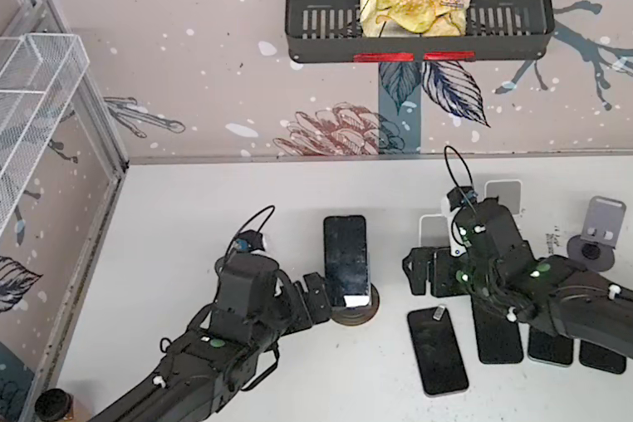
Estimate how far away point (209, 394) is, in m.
0.591
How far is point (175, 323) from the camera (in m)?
1.003
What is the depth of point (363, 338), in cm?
97.6
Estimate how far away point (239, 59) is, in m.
1.107
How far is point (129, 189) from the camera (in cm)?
123.0
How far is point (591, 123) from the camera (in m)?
1.228
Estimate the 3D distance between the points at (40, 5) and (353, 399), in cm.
79.6
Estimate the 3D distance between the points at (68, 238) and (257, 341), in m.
0.650
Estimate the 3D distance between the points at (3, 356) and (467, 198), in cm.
73.9
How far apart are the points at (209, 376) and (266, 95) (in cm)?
68.7
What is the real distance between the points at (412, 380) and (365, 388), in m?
0.073
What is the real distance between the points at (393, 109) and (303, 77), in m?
0.190
